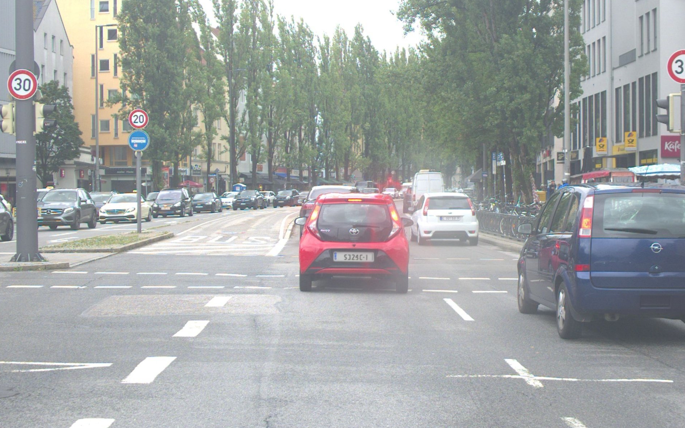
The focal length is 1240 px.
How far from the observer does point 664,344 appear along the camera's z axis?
1200cm

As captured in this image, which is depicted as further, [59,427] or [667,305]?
[667,305]

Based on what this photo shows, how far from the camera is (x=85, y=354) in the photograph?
11.2 meters

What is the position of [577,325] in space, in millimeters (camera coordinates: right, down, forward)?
(2312, 1091, 12200)

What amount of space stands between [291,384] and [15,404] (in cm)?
210

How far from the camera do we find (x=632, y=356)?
11.4 metres

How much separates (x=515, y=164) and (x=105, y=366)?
2506 inches

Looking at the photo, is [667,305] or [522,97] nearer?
[667,305]

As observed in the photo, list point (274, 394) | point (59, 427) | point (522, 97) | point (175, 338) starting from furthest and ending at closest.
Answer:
point (522, 97) → point (175, 338) → point (274, 394) → point (59, 427)

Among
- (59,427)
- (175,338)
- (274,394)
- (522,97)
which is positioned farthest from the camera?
(522,97)

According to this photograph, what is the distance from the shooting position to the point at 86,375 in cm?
1008

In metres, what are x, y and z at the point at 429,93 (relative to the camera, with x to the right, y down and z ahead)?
(4.70, -6.43, 66.49)

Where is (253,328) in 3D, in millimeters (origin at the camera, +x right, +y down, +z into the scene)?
(-961, 1227, 13335)

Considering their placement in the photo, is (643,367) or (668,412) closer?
(668,412)

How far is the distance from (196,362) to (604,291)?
155 inches

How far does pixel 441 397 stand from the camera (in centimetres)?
911

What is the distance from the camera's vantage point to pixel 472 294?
1762cm

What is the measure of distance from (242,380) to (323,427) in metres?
1.97

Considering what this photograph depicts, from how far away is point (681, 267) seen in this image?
11.6 meters

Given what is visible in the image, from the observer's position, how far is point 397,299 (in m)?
17.0

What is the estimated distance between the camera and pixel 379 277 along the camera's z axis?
58.1ft

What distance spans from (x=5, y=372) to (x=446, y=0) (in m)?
57.6

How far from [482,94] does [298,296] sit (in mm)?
47766
